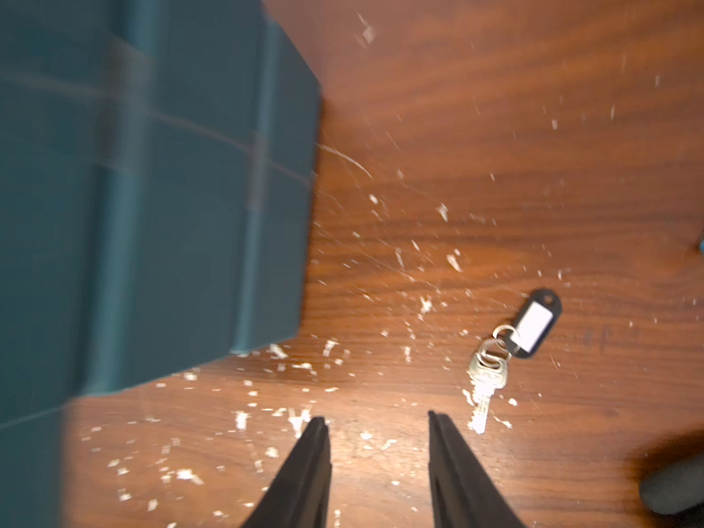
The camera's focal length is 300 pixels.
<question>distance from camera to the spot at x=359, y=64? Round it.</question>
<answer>The photo places the spot at x=359, y=64 at a depth of 27 cm.</answer>
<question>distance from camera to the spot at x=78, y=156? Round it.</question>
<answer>The photo places the spot at x=78, y=156 at a depth of 11 cm.</answer>
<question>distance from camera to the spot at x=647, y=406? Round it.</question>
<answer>The photo places the spot at x=647, y=406 at a depth of 18 cm.</answer>
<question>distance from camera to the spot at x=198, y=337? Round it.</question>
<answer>The photo places the spot at x=198, y=337 at a depth of 15 cm.</answer>
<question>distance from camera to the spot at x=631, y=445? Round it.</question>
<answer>The photo places the spot at x=631, y=445 at a depth of 18 cm.</answer>
